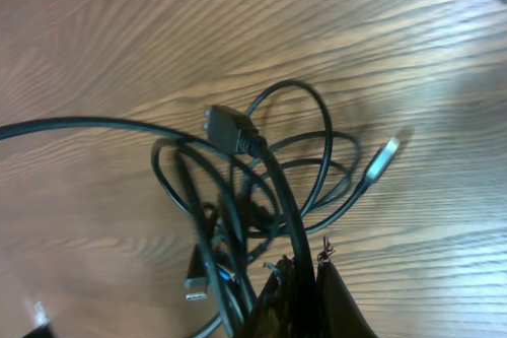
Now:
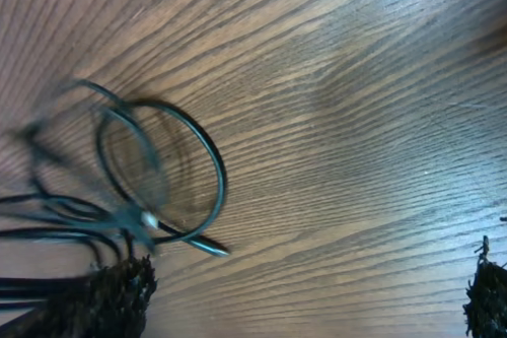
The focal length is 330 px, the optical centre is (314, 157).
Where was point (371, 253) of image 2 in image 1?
[470, 253]
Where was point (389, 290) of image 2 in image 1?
[475, 288]
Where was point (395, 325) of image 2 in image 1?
[470, 321]
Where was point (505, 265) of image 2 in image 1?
out of view
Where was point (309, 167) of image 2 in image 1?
[439, 174]
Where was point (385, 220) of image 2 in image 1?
[492, 226]
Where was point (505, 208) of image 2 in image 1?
out of view
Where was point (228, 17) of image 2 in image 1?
[412, 50]
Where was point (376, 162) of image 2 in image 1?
[500, 178]
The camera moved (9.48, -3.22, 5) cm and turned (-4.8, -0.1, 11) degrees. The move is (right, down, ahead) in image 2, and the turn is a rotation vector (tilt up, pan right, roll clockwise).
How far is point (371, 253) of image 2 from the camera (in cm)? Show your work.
Match in image 1: (470, 253)
Lens distortion: small
Without the rotation = (470, 253) rotated by (4.8, 0.1, -11) degrees = (481, 193)
Disparity in x = 481 - 371 = 110 px
Pixels from centre = 481 - 314 = 167 px
Depth = (focal length * move right - pixels from centre * move ahead) / disparity = (330 * 9.48 - 167 * 5) / 110 = (3128.4 - 835) / 110 = 2293.4 / 110 = 20.8 cm
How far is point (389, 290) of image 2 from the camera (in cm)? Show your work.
Match in image 1: (475, 288)
Lens distortion: small
Without the rotation = (475, 288) rotated by (4.8, 0.1, -11) degrees = (491, 225)
Disparity in x = 491 - 389 = 102 px
Pixels from centre = 491 - 314 = 177 px
Depth = (focal length * move right - pixels from centre * move ahead) / disparity = (330 * 9.48 - 177 * 5) / 102 = (3128.4 - 885) / 102 = 2243.4 / 102 = 22.0 cm
